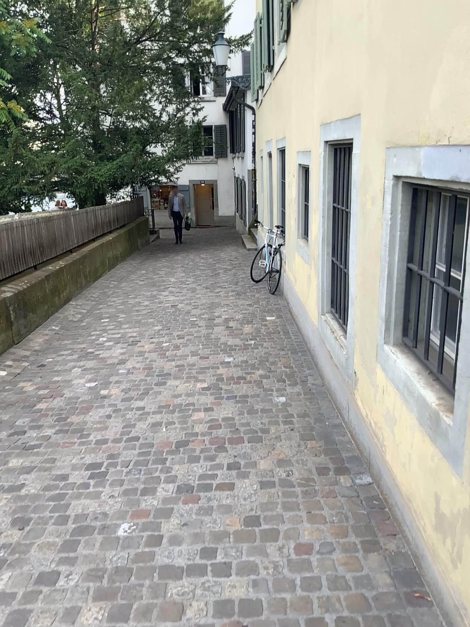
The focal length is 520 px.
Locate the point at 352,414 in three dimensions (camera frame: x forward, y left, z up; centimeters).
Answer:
(319, -73, -66)

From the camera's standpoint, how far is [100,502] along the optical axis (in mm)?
2635

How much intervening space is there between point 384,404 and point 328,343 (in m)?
1.56

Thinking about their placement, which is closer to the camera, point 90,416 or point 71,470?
point 71,470

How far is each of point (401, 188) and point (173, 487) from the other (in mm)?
1848

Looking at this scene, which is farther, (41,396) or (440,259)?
(41,396)

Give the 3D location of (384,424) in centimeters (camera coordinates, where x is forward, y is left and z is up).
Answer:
(252, -73, -57)

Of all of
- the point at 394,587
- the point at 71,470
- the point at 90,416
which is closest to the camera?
the point at 394,587

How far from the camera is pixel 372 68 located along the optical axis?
2447mm

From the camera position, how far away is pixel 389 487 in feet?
7.97

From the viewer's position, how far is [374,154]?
8.17 feet

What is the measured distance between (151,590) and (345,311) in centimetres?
223

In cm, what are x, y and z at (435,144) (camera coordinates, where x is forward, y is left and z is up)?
(173, -67, 54)

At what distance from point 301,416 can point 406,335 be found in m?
1.29

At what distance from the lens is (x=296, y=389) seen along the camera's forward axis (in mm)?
4020

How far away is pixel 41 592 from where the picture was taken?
2027 millimetres

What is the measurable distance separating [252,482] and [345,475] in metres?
0.49

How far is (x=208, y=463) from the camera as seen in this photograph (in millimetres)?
2936

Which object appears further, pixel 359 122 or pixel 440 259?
pixel 359 122

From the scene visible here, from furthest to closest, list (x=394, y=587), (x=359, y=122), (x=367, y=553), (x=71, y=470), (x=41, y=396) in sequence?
(x=41, y=396) → (x=71, y=470) → (x=359, y=122) → (x=367, y=553) → (x=394, y=587)

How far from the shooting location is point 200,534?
2.33m

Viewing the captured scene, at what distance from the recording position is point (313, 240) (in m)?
4.39

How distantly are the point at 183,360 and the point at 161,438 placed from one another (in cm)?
152
